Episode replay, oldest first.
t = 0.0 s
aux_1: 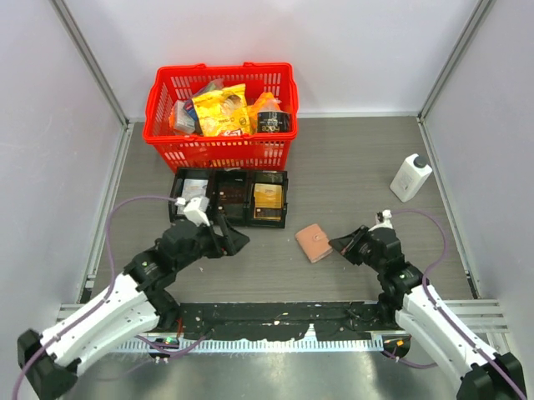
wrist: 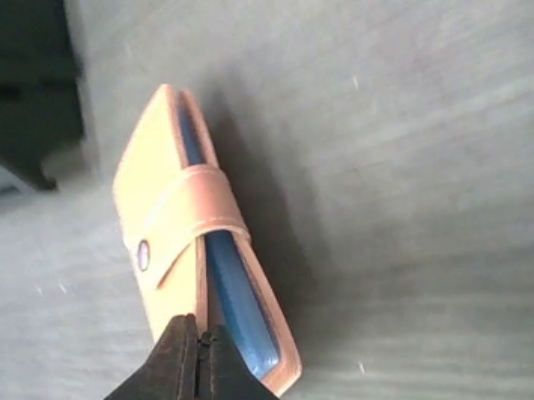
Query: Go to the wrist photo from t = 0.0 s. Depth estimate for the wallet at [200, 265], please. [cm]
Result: 15.1 centimeters
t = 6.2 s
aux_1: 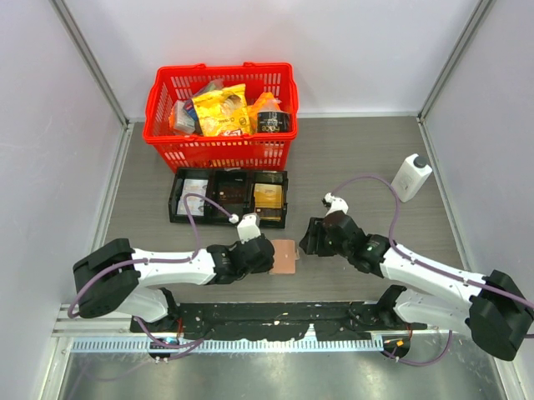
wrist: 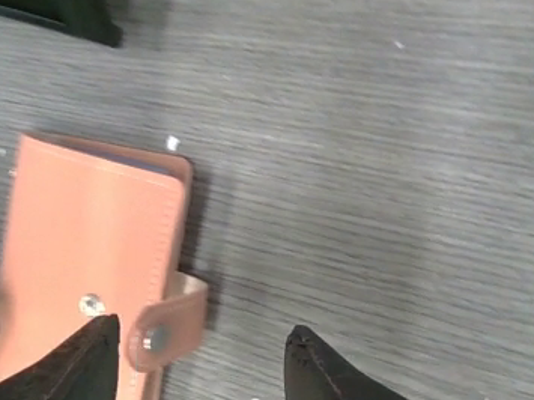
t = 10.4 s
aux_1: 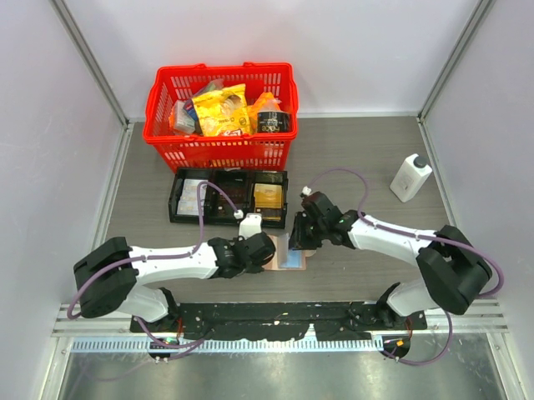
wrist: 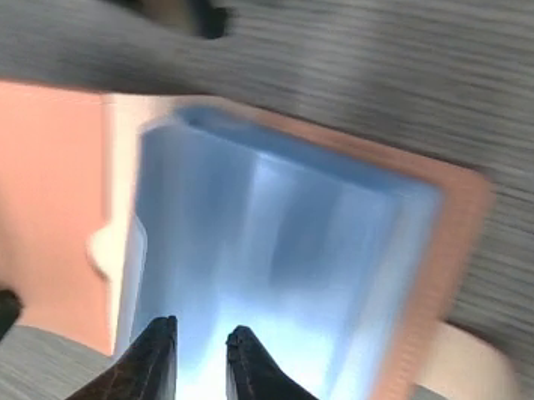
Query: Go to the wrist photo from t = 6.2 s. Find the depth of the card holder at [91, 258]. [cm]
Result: 20.2 centimeters
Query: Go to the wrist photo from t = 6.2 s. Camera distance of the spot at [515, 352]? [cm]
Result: 17.8 centimeters
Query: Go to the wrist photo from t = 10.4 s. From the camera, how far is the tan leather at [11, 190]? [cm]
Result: 17.4 centimeters
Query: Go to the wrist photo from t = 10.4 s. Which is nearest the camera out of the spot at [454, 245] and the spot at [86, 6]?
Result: The spot at [454, 245]
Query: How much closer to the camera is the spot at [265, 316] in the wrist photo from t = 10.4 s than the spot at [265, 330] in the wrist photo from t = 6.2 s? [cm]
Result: 3.8 centimeters
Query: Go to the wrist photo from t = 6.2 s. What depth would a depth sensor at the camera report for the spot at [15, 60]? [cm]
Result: 23.3 centimeters
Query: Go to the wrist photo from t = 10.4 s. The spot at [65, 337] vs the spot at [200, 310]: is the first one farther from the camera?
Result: Yes
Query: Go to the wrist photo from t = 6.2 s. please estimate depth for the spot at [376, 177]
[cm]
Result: 18.9 centimeters
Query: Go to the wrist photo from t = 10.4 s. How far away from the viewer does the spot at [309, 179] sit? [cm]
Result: 14.7 centimeters
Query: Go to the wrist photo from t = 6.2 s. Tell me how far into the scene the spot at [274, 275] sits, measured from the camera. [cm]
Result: 20.1 centimeters
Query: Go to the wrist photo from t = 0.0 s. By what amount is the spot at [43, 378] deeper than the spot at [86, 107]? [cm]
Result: 7.5 centimeters
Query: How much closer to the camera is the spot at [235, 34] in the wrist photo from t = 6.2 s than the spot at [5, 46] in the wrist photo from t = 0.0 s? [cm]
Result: 5.3 centimeters
